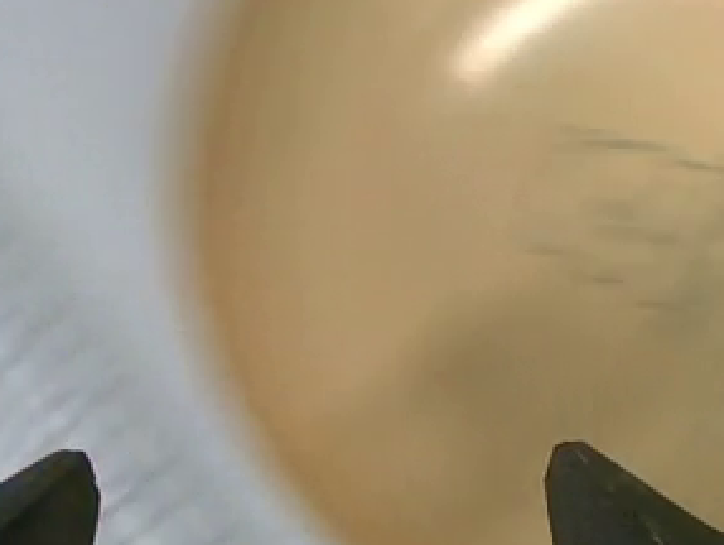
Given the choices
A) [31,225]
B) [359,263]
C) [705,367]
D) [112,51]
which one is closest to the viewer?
[705,367]

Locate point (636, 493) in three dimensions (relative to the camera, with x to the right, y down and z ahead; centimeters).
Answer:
(3.3, 2.6, 11.7)

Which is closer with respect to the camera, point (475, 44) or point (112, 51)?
point (475, 44)

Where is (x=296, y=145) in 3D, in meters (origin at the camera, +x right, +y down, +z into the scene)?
(-0.015, -0.030, 0.236)

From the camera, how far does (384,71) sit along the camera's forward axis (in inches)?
8.89

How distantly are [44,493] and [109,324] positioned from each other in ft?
0.57

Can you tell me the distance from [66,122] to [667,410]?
177mm

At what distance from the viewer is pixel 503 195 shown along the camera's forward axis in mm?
224

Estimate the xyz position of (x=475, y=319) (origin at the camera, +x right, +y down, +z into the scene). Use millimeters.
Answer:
(26, 11, 234)

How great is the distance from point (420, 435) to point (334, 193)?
6.3cm

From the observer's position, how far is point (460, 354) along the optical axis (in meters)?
0.24

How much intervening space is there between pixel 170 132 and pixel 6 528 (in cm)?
17.0

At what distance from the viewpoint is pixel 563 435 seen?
0.23m

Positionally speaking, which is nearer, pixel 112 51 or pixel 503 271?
pixel 503 271

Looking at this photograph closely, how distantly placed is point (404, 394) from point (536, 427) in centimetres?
3.3

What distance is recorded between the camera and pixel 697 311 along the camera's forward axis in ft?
0.70

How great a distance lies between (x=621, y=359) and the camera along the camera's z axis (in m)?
0.22

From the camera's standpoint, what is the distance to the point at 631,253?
216mm

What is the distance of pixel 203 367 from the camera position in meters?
0.28

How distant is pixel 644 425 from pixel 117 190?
154mm

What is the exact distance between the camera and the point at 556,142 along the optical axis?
21.7 cm

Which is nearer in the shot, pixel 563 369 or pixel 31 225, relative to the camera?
pixel 563 369

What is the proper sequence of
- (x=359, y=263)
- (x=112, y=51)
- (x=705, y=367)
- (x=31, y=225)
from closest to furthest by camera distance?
(x=705, y=367) < (x=359, y=263) < (x=112, y=51) < (x=31, y=225)
